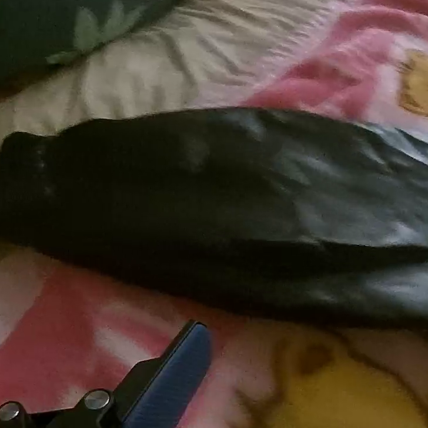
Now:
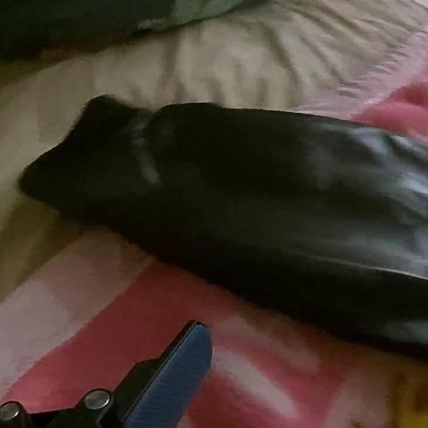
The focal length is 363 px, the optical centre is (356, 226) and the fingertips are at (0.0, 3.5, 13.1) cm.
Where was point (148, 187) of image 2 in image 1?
[50, 203]
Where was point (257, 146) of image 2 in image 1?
[135, 146]
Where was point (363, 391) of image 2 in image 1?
[244, 359]
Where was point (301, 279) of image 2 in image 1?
[173, 258]
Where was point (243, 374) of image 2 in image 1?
[124, 350]
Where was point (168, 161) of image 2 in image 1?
[64, 177]
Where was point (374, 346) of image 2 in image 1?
[258, 315]
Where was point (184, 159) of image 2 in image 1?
[77, 172]
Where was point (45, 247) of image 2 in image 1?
out of view
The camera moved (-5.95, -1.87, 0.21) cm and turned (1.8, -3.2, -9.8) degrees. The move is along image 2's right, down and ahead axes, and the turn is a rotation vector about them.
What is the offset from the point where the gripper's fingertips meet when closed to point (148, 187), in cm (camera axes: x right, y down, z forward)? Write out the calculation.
Same point in image 1: (50, 203)
Lens distortion: too large to triangulate
Depth by eye ~ 16.2 cm
Right of the camera ~ -10.6 cm
Down from the camera ~ -2.0 cm
Offset = (right, down, depth) - fingertips = (-10.6, -2.0, 16.2) - (0.0, 3.5, 13.1) = (-10.6, -5.5, 3.1) cm
Would closing now pinch that exact spot? no
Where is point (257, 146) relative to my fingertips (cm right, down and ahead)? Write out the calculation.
Same point in image 1: (135, 146)
Lens distortion: too large to triangulate
Depth by eye ~ 19.7 cm
Right of the camera ~ -5.6 cm
Down from the camera ~ -4.6 cm
Offset = (right, down, depth) - fingertips = (-5.6, -4.6, 19.7) - (0.0, 3.5, 13.1) = (-5.6, -8.1, 6.6) cm
Would closing now pinch that exact spot? no
